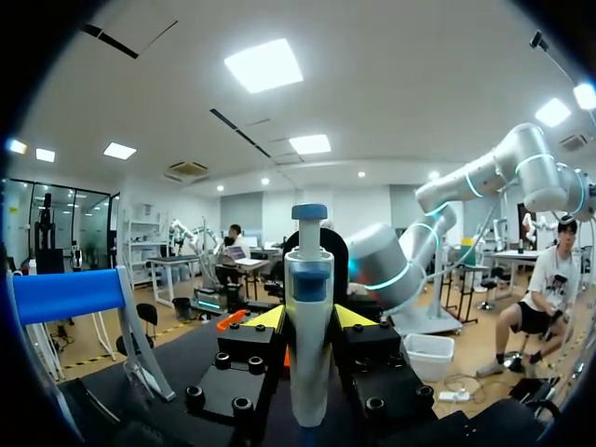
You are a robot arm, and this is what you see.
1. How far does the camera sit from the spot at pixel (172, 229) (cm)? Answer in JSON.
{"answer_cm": 230}
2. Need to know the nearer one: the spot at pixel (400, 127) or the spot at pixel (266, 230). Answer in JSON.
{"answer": "spot at pixel (400, 127)"}
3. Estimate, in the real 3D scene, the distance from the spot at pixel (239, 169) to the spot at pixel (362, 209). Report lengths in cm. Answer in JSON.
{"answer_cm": 329}
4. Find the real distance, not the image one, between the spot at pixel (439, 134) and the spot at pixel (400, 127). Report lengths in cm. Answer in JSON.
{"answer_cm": 69}
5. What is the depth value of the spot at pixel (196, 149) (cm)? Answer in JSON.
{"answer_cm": 280}
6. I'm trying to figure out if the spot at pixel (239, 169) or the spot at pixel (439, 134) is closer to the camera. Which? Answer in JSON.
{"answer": "spot at pixel (439, 134)"}
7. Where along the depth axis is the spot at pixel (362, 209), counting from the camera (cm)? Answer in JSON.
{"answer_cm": 519}
